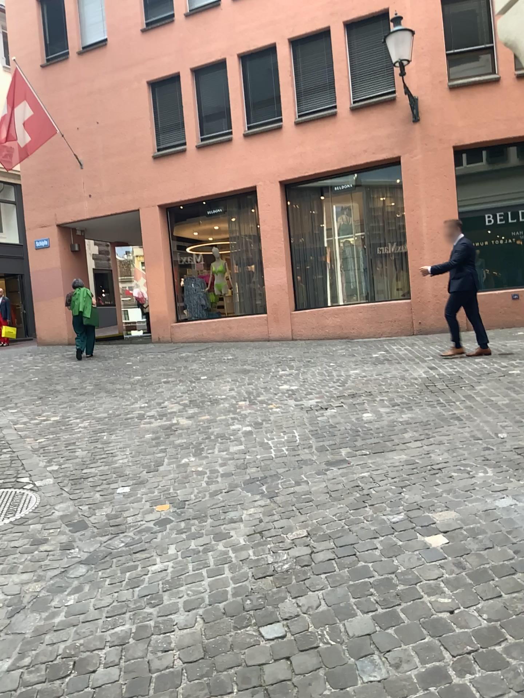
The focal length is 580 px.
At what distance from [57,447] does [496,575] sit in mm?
3810

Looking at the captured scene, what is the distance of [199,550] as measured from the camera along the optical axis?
2869 mm

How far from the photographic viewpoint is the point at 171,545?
117 inches

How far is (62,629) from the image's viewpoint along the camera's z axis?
7.81 feet

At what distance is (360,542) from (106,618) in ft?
3.78

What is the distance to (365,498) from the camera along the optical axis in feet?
10.5

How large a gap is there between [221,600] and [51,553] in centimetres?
116

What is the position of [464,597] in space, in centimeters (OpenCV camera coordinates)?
(76, 95, 217)

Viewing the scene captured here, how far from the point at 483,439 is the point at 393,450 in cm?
62

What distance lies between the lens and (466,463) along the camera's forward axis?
3533mm

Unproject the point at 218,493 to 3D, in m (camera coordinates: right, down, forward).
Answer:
(-0.27, 0.95, 3.65)

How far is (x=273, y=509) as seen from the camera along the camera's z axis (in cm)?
325

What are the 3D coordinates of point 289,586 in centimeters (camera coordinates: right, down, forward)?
(12, 102, 241)

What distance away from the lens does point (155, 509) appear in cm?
350

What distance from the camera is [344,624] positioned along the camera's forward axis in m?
2.12

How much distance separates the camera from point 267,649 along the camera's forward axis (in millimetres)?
2064
